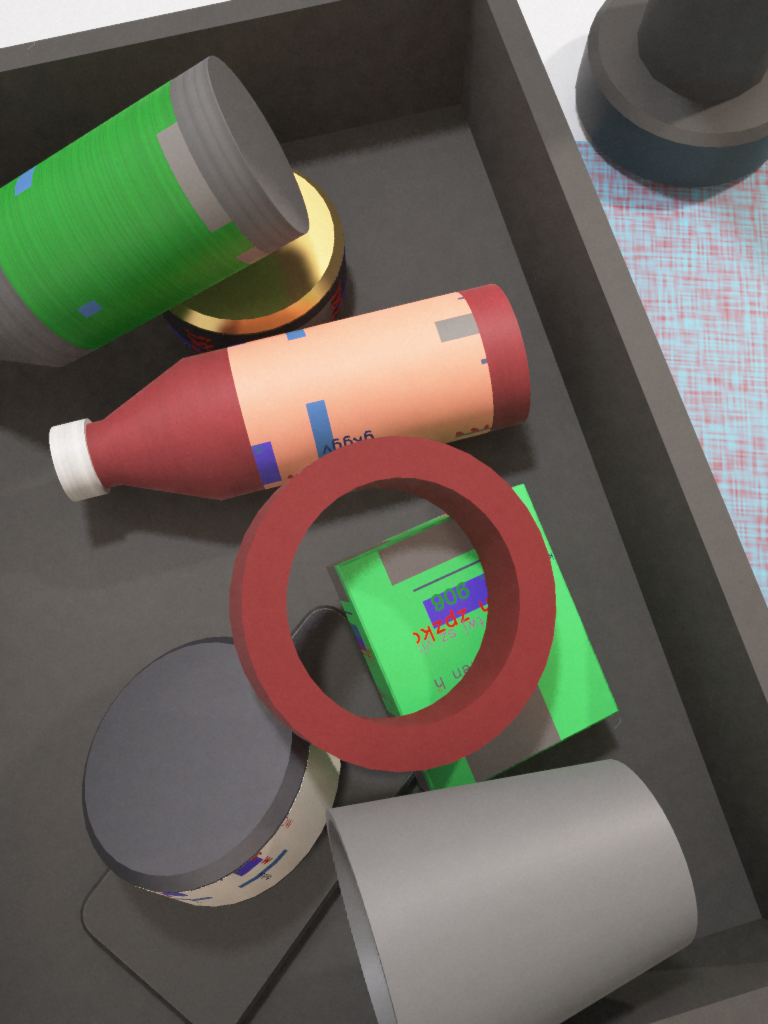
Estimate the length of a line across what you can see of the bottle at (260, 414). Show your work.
Actual span ≈ 18.0 cm
Edge pixels: (55, 466), (524, 348)
Span in the image = √((524 − 55)² + (466 − 348)²) = 484 px
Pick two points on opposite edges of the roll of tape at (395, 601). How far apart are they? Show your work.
Actual span ≈ 10.2 cm
Edge pixels: (313, 743), (478, 460)
Span in the image = √((478 − 313)² + (743 − 460)²) = 328 px
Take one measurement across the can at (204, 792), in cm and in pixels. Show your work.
Actual span ≈ 8.5 cm
Edge pixels: (119, 694), (281, 879)
Span in the image = √((281 − 119)² + (879 − 694)²) = 246 px
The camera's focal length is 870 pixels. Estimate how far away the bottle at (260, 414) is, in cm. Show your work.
Depth = focal length × actual span ÷ span in the image = 870 × 18.0 ÷ 484 = 32.4 cm
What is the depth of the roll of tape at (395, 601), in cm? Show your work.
Depth = focal length × actual span ÷ span in the image = 870 × 10.2 ÷ 328 = 27.1 cm
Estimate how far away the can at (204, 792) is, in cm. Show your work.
Depth = focal length × actual span ÷ span in the image = 870 × 8.5 ÷ 246 = 30.1 cm
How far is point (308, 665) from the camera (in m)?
0.334
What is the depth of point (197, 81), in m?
0.281
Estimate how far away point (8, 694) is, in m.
0.339
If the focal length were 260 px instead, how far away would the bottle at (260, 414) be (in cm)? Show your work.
Depth = focal length × actual span ÷ span in the image = 260 × 18.0 ÷ 484 = 9.7 cm
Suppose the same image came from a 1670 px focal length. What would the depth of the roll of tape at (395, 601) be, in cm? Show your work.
Depth = focal length × actual span ÷ span in the image = 1670 × 10.2 ÷ 328 = 51.9 cm
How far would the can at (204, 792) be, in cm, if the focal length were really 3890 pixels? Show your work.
Depth = focal length × actual span ÷ span in the image = 3890 × 8.5 ÷ 246 = 134.4 cm
